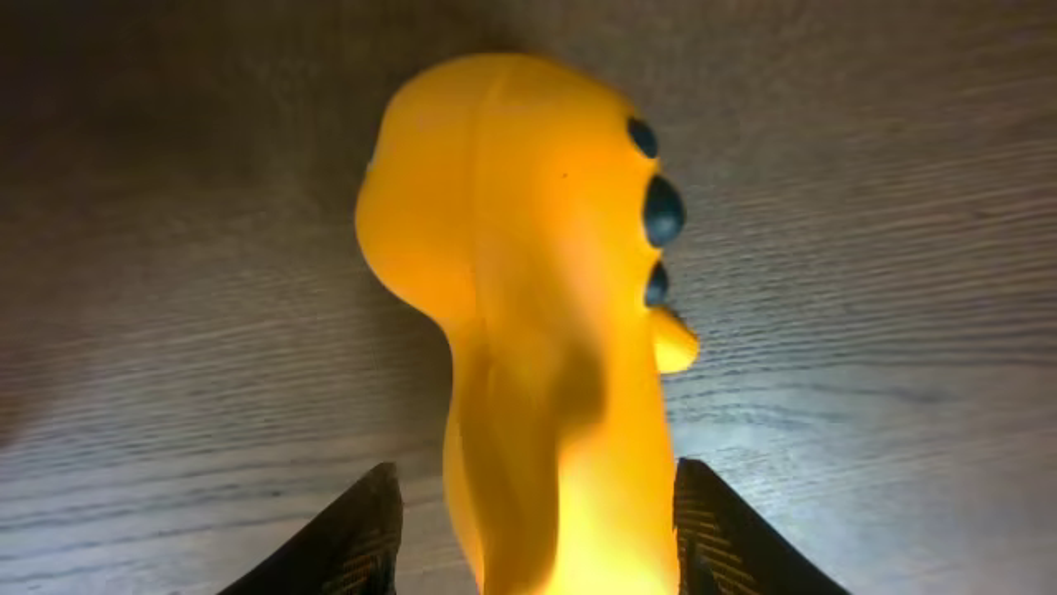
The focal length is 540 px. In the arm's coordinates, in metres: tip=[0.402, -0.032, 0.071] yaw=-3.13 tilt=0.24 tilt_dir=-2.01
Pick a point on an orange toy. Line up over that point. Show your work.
Orange toy: at (519, 209)
Spot straight below the gripper: (522, 492)
Offset right in the image ~ 0.000 m
Offset up in the image ~ 0.049 m
Image right, in the arm's axes = (cos(yaw), sin(yaw)) = (cos(-3.13), sin(-3.13)) = (-1.000, -0.012)
Image up, in the arm's axes = (-sin(yaw), cos(yaw)) = (0.012, -1.000)
Move = offset right * image right + offset up * image up = 0.000 * (-1.000, -0.012) + 0.049 * (0.012, -1.000) = (0.001, -0.049) m
Goal = tip + move = (0.402, -0.032) + (0.001, -0.049) = (0.403, -0.081) m
Length of the move = sqrt(0.001**2 + (-0.049)**2) = 0.049 m
Lined up to begin with (within 0.02 m)? 0.049 >= 0.02, so no
